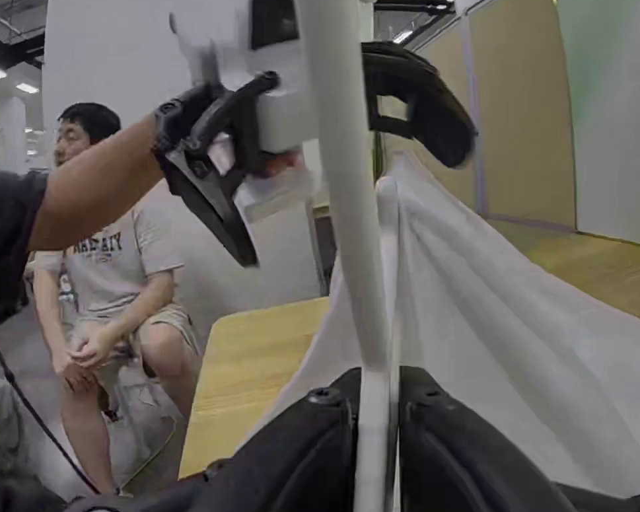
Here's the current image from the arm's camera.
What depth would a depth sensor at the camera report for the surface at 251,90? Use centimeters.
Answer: 16.6
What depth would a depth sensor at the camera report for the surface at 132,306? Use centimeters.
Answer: 99.4
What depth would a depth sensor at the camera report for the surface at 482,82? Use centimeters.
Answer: 95.8
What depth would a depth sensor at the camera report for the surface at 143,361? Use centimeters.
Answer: 95.7
